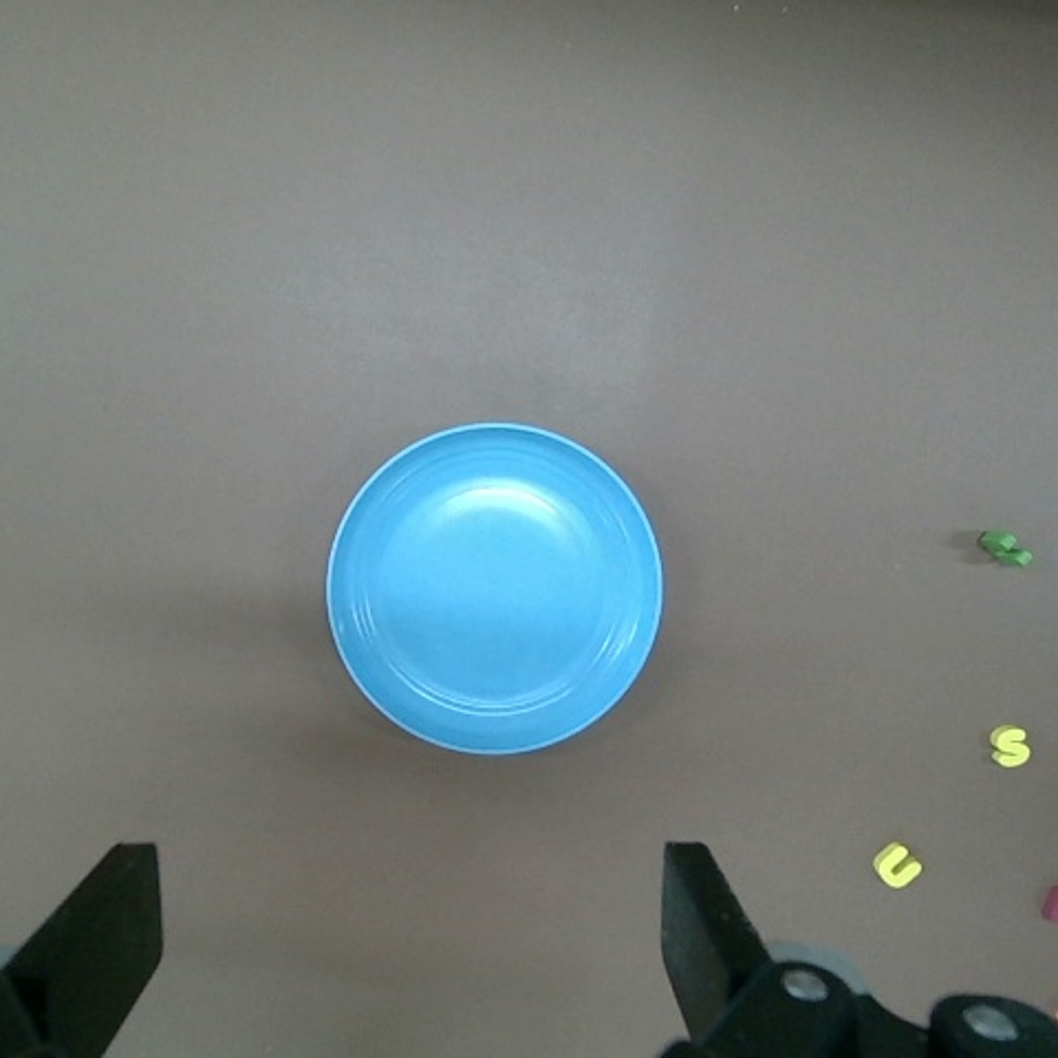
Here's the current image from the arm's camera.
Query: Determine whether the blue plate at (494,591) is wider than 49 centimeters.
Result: Nope.
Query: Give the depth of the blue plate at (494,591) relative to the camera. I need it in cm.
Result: Maybe 52.0 centimeters.
